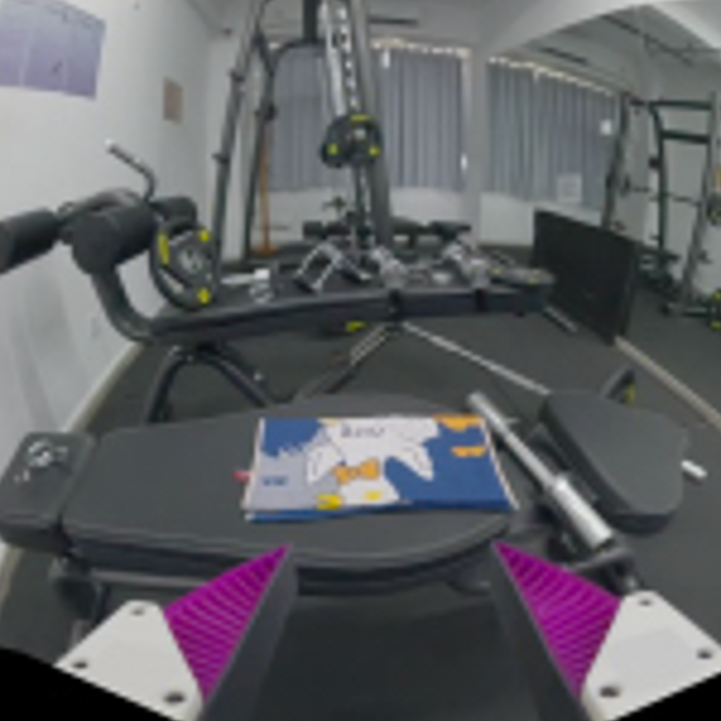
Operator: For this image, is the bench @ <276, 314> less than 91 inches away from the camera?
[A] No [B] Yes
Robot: B
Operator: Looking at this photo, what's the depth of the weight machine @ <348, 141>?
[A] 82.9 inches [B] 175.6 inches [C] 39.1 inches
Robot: A
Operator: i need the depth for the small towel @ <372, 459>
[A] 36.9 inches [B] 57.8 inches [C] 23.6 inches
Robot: C
